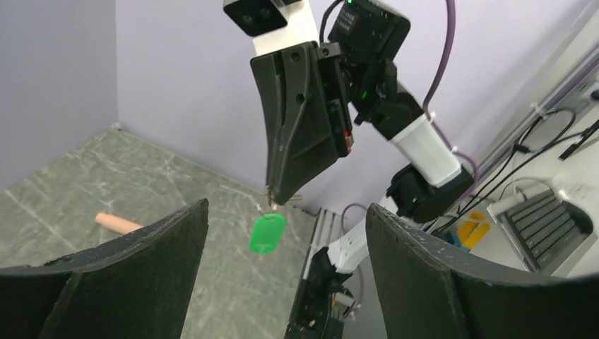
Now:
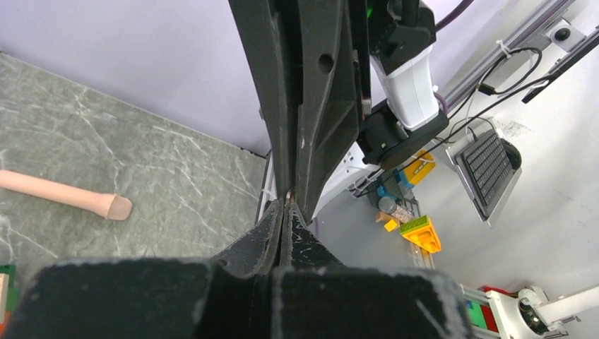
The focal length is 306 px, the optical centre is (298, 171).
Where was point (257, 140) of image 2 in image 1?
[310, 201]
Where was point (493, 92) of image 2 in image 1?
[528, 150]
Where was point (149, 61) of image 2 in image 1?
[221, 133]
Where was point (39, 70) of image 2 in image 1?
[143, 142]
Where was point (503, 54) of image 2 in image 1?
[539, 116]
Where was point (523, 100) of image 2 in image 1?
[561, 157]
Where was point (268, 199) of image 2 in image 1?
[315, 254]
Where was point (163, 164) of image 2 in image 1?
[225, 217]
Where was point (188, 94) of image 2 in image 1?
[251, 159]
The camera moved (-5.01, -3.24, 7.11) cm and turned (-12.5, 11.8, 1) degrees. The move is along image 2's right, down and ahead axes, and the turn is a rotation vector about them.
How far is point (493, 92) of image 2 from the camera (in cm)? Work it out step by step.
Match in image 1: (528, 150)
Lens distortion: small
Corrected for the turn = (528, 150) rotated by (12.5, -11.8, -1) degrees = (447, 84)
Shift in x = 447 - 493 = -46 px
Pixels from centre = 447 - 298 = 149 px
Depth = (focal length × move right - pixels from centre × move ahead) / shift = (306 × (-5.01) - 149 × 7.11) / (-46) = (-1533.06 - 1059.39) / (-46) = -2592.45 / (-46) = 56.4 cm
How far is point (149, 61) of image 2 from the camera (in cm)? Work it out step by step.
Match in image 1: (221, 133)
Lens distortion: small
Corrected for the turn = (221, 133) rotated by (12.5, -11.8, -1) degrees = (141, 58)
Shift in x = 141 - 149 = -8 px, too small to triangulate
Estimated depth ≈ 73.0 cm
